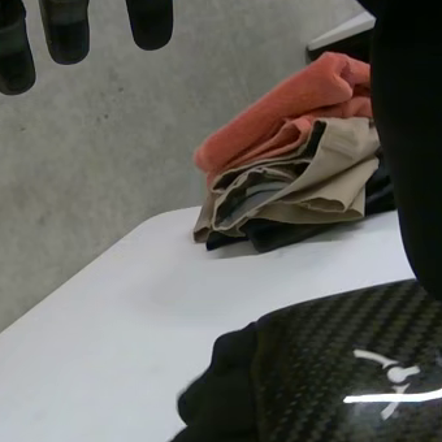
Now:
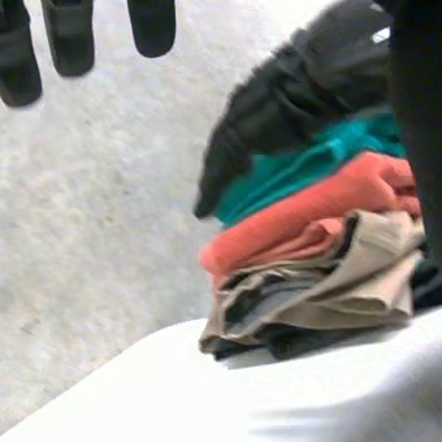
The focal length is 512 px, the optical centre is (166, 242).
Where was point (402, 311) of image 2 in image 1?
[357, 211]
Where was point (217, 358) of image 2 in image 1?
[208, 247]
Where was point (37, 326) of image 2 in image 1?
[49, 218]
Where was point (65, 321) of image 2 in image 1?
[73, 213]
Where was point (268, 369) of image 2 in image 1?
[249, 261]
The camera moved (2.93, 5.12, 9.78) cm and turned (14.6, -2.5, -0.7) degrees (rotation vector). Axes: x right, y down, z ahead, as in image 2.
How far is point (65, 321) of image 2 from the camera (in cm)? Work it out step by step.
Match in image 1: (73, 213)
Lens distortion: small
Corrected for the turn = (73, 213) rotated by (-14.6, 2.5, 0.7) degrees = (94, 344)
Parallax in x = 94 - 65 = 29 px
Pixels from centre = 94 - 166 = -72 px
Depth = (focal length * move right - pixels from centre * move ahead) / parallax = (512 * 2.93 - (-72) * 9.78) / 29 = (1500.16 - (-704.16)) / 29 = 2204.32 / 29 = 76.0 cm
